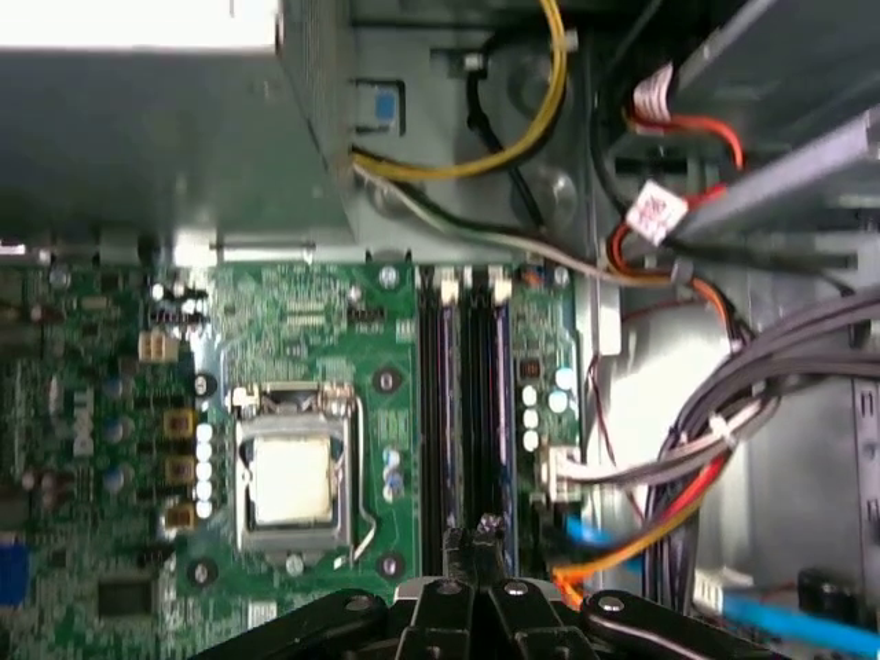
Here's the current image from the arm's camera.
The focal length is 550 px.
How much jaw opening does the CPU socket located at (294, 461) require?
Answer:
About 1.8 inches.
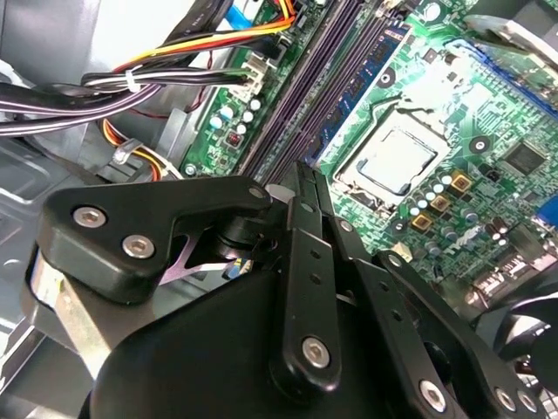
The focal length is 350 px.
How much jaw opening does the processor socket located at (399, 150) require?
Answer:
About 2.5 inches.
